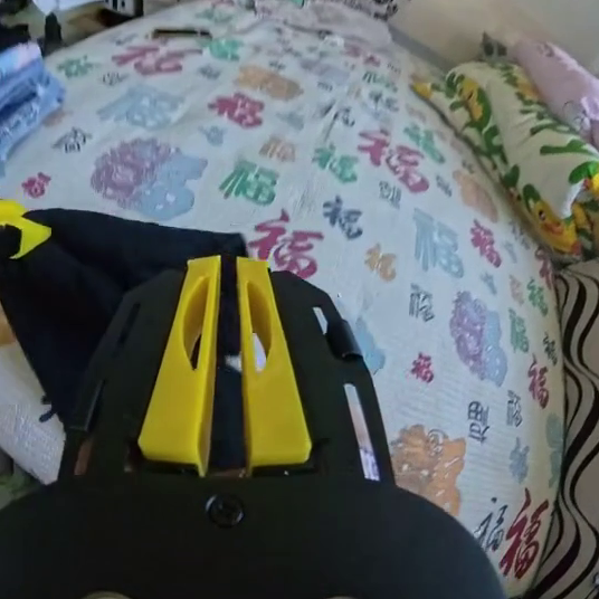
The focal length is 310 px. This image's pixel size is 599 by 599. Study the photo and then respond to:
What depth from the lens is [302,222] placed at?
0.525 metres

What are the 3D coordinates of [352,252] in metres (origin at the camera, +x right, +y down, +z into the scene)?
(0.093, -0.080, 0.540)

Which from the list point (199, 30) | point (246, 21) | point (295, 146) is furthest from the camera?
point (246, 21)

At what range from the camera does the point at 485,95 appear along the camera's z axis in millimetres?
945

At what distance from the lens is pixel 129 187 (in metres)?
0.435

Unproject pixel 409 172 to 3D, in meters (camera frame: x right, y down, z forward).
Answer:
(0.286, -0.306, 0.734)

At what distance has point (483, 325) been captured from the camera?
0.608 m

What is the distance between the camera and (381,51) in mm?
1179

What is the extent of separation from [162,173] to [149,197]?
59 millimetres

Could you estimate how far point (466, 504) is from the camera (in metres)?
0.441

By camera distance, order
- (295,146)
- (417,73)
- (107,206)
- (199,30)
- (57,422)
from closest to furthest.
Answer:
(57,422) < (107,206) < (295,146) < (199,30) < (417,73)

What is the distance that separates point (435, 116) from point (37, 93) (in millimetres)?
1223

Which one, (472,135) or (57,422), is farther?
(472,135)

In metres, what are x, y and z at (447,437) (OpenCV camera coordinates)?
(0.248, 0.223, 0.470)

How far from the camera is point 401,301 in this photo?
53.8 cm

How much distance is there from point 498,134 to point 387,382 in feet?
3.376

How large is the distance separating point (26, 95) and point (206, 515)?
680 millimetres

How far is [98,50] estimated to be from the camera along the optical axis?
57.5cm

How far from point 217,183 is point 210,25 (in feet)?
2.752

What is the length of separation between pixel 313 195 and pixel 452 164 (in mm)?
587

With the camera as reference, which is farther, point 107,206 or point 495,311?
point 495,311

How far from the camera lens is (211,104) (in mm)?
597

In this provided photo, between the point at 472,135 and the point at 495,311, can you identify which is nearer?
the point at 495,311
